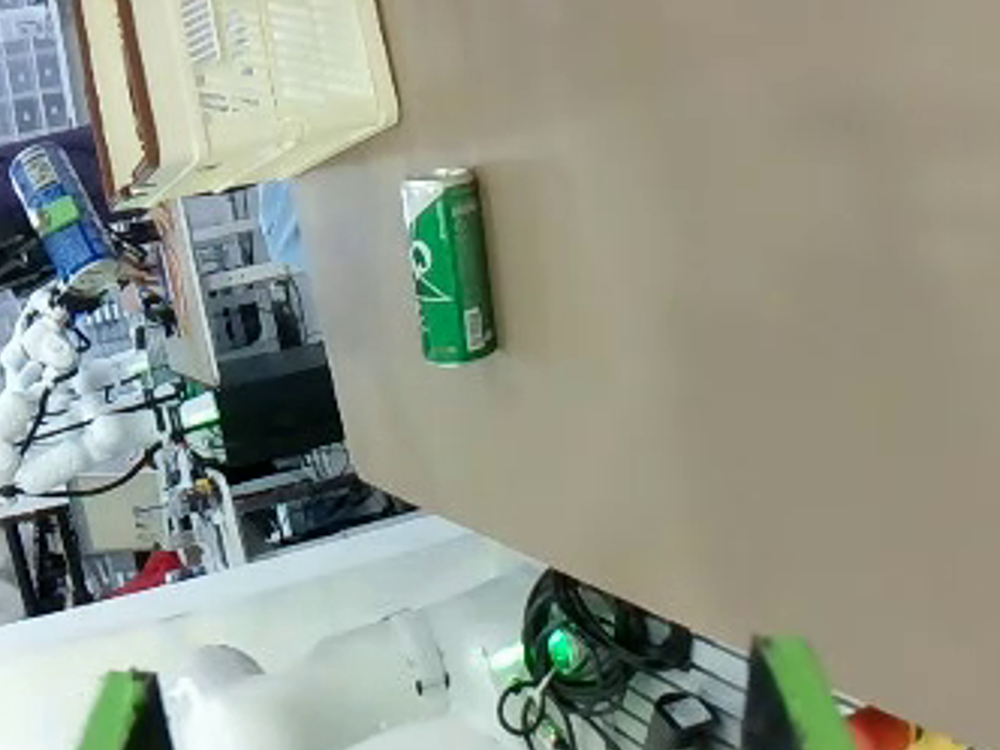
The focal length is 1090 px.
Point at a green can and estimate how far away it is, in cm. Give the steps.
Pixel: (441, 269)
Edges: (437, 173), (465, 364)
Size in the image = sqrt((465 - 437)^2 + (364 - 173)^2) = 193 px
Real size: about 13.1 cm
Depth = focal length * real size / size in the image = 1090 * 13.1 / 193 = 74.0 cm
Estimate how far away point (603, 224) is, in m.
0.575
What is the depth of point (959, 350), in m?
0.346
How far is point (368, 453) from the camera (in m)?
1.154
